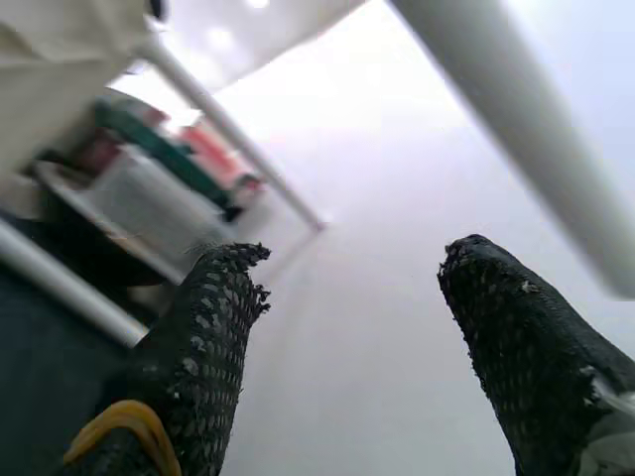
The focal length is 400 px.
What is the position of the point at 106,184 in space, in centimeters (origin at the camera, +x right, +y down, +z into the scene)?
(-45.5, -10.3, 86.8)

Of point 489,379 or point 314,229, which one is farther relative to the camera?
point 314,229

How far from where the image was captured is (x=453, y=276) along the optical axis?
91 mm

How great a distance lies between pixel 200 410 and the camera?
61mm

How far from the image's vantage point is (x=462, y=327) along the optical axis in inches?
3.48

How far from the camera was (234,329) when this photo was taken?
2.93 inches

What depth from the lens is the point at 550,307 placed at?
0.067m

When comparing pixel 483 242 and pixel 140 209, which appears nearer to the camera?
pixel 483 242

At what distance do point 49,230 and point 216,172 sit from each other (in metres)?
0.378

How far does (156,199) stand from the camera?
89.0 cm

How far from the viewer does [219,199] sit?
100.0 cm

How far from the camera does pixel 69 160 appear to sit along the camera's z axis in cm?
89.4

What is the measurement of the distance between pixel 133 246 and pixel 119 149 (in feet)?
0.731

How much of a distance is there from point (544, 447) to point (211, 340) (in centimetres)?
5.5

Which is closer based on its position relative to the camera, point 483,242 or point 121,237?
point 483,242

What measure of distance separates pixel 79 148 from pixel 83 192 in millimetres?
114

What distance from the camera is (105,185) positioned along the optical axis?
86.8cm

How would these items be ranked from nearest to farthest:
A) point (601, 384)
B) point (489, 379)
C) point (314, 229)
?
point (601, 384), point (489, 379), point (314, 229)

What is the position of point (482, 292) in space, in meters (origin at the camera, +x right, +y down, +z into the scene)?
(0.033, 0.012, 0.081)

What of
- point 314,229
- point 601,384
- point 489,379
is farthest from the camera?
point 314,229

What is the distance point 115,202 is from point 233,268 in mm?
893

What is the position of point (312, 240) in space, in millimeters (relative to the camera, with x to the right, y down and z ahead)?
(-10, 15, 778)
